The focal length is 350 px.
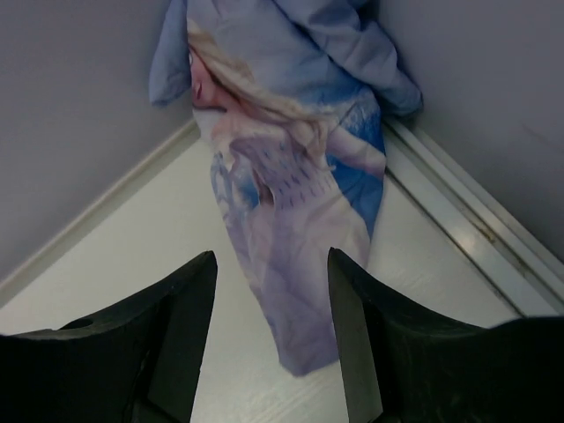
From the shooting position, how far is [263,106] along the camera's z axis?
0.30 metres

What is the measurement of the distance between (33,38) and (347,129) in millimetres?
242

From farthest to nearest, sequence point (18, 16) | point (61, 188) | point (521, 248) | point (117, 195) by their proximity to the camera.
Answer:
point (117, 195), point (61, 188), point (521, 248), point (18, 16)

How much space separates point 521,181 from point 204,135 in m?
0.28

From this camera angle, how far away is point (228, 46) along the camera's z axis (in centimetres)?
26.9

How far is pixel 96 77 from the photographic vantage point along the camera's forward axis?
28.9 cm

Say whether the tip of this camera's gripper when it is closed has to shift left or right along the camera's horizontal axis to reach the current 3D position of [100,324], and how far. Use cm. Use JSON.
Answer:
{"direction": "left", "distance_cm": 3.4}

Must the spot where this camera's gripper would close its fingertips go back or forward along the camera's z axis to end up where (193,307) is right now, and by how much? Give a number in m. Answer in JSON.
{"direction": "back", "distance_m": 0.038}

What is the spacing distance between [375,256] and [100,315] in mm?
249

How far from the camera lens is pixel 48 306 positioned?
38.8 cm

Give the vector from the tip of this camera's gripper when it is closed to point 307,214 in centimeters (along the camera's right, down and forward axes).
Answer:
(2.6, -1.9, 15.2)

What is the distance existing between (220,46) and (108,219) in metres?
0.24

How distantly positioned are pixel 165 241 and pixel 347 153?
0.676 ft

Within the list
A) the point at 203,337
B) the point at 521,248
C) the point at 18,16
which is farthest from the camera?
the point at 521,248

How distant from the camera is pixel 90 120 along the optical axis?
1.040ft

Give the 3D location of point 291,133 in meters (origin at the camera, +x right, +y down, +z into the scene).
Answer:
(0.007, -0.072, 0.311)

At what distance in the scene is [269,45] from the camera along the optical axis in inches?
10.47

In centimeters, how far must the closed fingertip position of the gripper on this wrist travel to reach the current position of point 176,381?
6.5

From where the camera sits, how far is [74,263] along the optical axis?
1.293 feet

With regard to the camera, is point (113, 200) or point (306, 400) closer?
point (306, 400)

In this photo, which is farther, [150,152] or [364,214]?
[150,152]

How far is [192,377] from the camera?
111mm

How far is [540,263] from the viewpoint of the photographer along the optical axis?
270mm

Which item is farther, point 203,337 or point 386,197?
point 386,197

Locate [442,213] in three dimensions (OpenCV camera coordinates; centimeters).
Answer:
(13.6, 0.0, 29.5)

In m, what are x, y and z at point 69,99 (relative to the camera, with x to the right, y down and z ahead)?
(-0.181, -0.097, 0.291)

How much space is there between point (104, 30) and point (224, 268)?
22.1 centimetres
